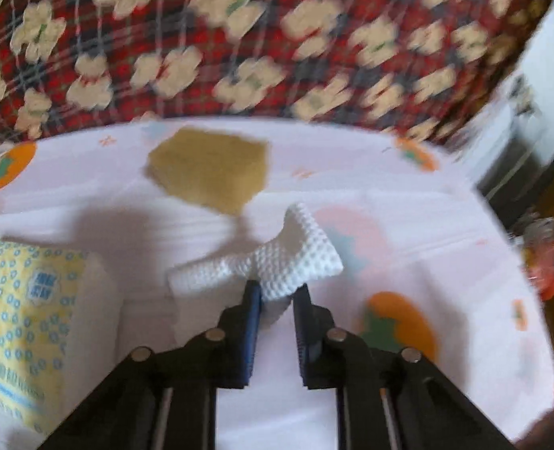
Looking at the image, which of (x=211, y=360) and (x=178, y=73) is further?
(x=178, y=73)

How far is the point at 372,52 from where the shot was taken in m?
0.24

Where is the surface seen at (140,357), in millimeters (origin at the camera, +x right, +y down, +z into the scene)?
(-43, 42, 60)

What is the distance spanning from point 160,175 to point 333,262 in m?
0.14

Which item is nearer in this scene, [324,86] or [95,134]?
[95,134]

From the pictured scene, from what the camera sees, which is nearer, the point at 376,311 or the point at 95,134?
the point at 376,311

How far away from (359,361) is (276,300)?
58mm

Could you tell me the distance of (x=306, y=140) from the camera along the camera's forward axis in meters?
0.29

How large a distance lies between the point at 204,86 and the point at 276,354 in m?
0.27

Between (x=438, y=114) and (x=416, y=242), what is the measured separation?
30.2 cm

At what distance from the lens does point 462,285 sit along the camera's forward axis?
0.20 meters

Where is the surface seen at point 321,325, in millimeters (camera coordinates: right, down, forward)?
(17, 37, 84)

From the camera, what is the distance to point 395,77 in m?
0.28

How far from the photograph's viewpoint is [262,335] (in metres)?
0.14

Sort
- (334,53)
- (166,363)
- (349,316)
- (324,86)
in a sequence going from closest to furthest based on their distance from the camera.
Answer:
(166,363) < (349,316) < (334,53) < (324,86)

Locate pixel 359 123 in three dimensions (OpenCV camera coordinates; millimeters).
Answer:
(131, -162, 350)

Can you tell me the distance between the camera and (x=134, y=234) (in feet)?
0.52

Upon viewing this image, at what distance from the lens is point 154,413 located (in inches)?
1.91

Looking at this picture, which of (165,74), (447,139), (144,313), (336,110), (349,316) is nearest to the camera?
(144,313)

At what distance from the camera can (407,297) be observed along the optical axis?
179 mm

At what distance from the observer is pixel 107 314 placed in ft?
0.33

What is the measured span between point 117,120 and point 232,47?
0.530 feet

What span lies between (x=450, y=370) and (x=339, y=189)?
208 mm
